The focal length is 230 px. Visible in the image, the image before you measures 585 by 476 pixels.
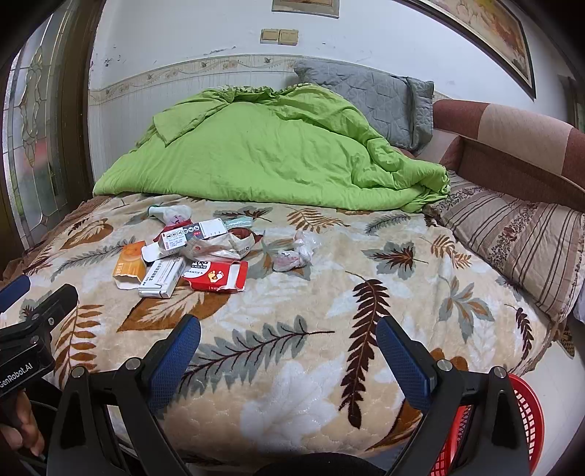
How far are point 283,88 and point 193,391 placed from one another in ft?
3.591

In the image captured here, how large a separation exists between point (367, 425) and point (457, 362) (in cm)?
15.3

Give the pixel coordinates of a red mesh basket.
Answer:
(527,421)

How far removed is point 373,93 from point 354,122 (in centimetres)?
23.9

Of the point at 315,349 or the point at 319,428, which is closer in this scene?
the point at 319,428

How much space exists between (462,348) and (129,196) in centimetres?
92.2

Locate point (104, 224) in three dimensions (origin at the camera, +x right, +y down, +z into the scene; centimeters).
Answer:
(-47.2, -7.4, 43.0)

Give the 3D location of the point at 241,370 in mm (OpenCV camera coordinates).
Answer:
(-49, 122, 208)

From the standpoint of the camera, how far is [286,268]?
14.28 inches

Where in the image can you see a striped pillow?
(519,242)

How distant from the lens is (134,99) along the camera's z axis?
73.9 cm

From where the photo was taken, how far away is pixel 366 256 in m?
0.421

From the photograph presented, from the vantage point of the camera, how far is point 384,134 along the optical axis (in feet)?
2.674

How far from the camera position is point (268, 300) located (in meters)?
0.303

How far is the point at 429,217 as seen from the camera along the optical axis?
2.049ft

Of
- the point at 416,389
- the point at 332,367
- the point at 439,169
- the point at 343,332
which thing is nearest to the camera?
the point at 416,389

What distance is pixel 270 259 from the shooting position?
396 millimetres

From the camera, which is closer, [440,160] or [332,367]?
[332,367]

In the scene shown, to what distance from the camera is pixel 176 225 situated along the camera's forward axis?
1.242ft
